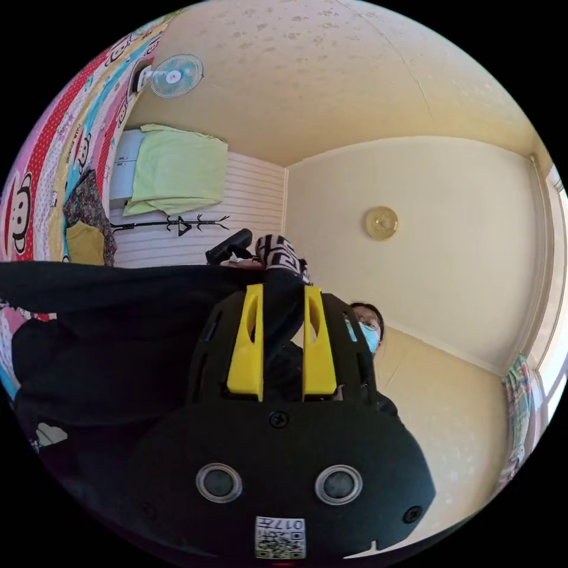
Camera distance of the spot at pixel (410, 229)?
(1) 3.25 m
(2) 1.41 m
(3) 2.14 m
2
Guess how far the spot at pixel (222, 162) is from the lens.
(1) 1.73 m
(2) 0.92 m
1
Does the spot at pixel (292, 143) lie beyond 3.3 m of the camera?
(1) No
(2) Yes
1
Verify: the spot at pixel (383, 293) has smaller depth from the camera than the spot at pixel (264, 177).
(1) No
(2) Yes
2
